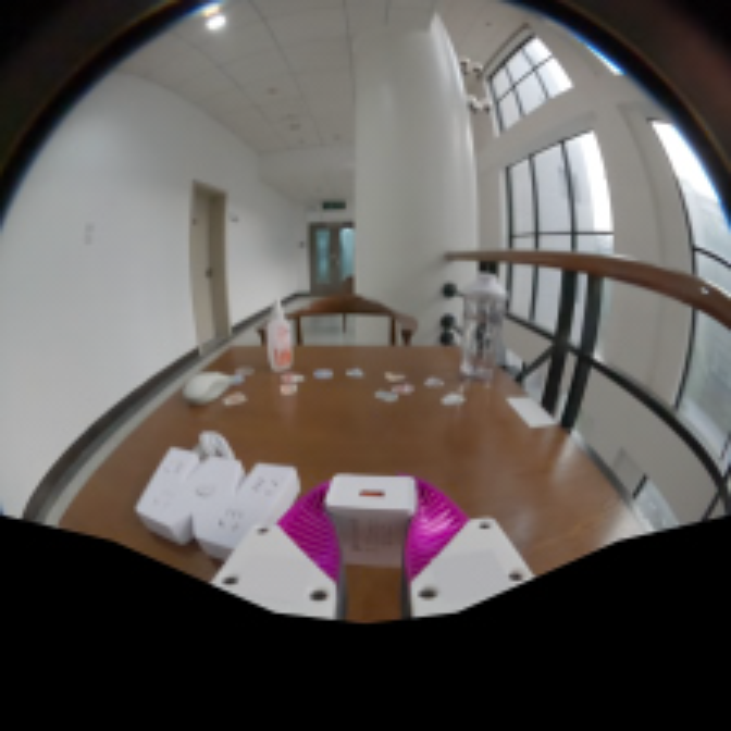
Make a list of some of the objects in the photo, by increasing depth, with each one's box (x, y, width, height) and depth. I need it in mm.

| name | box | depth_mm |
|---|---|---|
| white power strip | [212, 525, 127, 95] | 67 |
| white power strip | [408, 519, 124, 98] | 68 |
| white power strip | [137, 447, 108, 98] | 224 |
| white power strip | [193, 463, 107, 98] | 236 |
| white paper card | [506, 398, 49, 30] | 441 |
| white computer mouse | [183, 372, 49, 33] | 452 |
| clear plastic bottle | [460, 271, 46, 111] | 492 |
| white squeeze bottle | [268, 300, 26, 72] | 566 |
| wooden chair | [258, 294, 160, 52] | 1014 |

